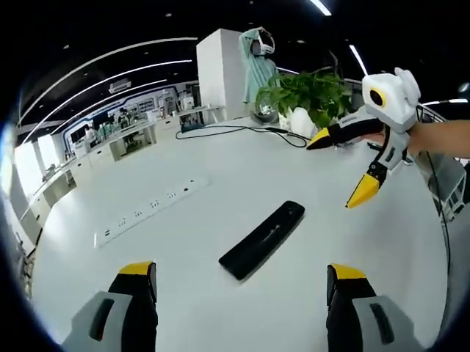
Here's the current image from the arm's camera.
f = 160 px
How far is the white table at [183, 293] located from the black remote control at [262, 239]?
12.3 centimeters
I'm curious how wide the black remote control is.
4.0 centimeters
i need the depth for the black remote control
19.5 centimeters
